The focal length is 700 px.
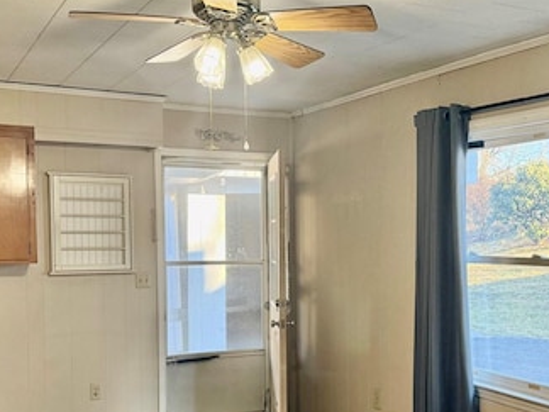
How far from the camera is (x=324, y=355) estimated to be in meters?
5.30

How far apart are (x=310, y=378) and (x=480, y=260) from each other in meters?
2.09

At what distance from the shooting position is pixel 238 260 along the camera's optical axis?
5.59 metres

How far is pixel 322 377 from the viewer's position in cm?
531

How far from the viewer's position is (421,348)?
3952 millimetres

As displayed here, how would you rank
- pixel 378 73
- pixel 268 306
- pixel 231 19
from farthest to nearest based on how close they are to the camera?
pixel 268 306, pixel 378 73, pixel 231 19

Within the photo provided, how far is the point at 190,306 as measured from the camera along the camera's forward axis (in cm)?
542

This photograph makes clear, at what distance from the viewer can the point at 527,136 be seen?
11.9 feet

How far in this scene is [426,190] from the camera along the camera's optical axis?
400 centimetres

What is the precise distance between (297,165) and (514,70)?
2.34 m

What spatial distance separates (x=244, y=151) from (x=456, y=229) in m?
2.22

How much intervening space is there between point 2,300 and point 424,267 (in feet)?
9.05

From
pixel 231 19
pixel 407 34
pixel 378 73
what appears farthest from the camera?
pixel 378 73

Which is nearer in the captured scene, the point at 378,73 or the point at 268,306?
the point at 378,73

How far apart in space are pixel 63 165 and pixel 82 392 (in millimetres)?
1586

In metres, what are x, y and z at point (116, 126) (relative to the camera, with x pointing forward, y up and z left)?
(5.00, 0.55, 1.11)

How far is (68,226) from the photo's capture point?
4.87 meters

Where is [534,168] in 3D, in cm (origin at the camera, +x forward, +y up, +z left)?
(362, 19, -133)

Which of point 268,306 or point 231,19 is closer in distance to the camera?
point 231,19

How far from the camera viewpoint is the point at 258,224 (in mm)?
5698

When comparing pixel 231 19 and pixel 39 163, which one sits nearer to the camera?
pixel 231 19

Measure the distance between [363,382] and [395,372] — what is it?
40 cm

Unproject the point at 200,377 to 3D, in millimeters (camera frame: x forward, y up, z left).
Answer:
(5425, -1347, 580)
